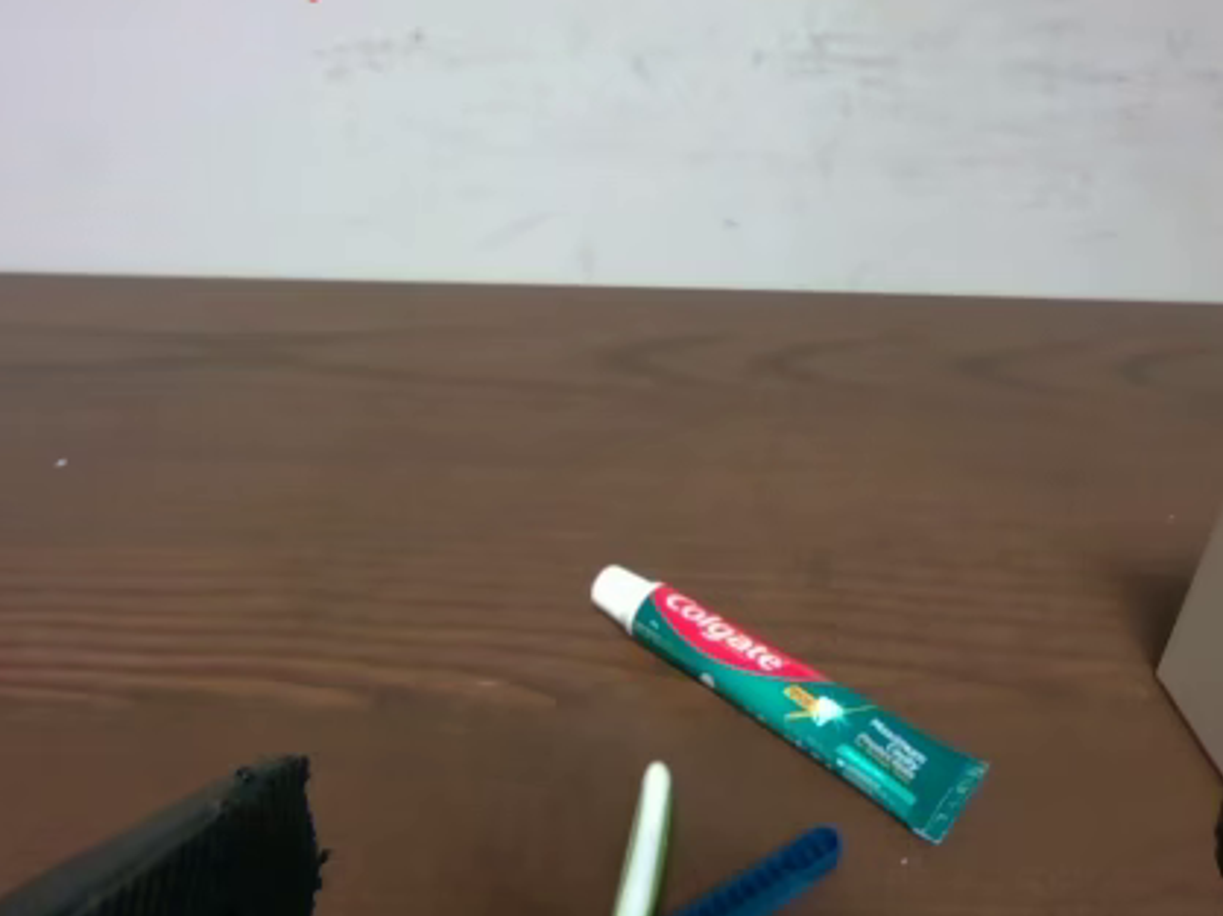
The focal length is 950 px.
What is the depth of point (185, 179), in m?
0.553
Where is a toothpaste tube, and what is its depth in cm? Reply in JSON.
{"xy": [870, 747], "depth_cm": 28.9}
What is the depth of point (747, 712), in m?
0.307
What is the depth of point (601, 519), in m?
0.401
